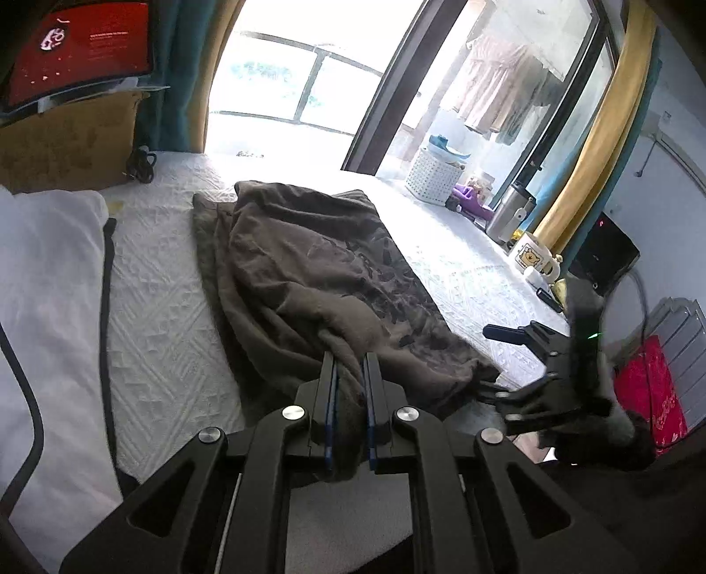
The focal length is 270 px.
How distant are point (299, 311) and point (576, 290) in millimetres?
229

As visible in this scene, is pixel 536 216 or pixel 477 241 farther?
pixel 536 216

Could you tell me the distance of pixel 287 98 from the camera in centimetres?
156.8

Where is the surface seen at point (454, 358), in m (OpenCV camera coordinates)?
(0.103, 0.067, 0.252)

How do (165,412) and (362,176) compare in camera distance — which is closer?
(165,412)

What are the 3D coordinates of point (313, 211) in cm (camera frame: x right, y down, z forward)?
(-4.8, -10.0, 32.5)

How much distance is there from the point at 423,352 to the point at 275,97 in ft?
6.658

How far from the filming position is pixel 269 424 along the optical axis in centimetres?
7.2

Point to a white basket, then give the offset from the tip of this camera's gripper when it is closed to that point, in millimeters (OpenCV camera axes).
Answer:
(435,177), offset (201, -308, 453)

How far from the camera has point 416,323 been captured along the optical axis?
0.270 m

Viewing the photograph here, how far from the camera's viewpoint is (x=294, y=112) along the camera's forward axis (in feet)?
5.506

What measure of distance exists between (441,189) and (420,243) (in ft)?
0.843

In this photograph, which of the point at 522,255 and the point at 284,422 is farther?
the point at 522,255

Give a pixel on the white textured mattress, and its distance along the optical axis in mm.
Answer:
[163,309], 181 mm

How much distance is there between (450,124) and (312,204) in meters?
2.503

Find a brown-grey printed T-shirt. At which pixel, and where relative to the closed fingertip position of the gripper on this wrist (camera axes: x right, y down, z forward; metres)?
(308, 273), offset (-0.038, -0.051, 0.111)

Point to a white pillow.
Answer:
[43,273]

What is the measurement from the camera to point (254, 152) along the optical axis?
1634 millimetres

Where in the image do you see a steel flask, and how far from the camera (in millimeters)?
(507,217), 579 millimeters

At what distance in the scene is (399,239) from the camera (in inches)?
16.90

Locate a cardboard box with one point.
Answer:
(65, 137)

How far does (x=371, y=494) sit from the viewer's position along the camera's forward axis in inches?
5.85

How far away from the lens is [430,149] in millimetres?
558
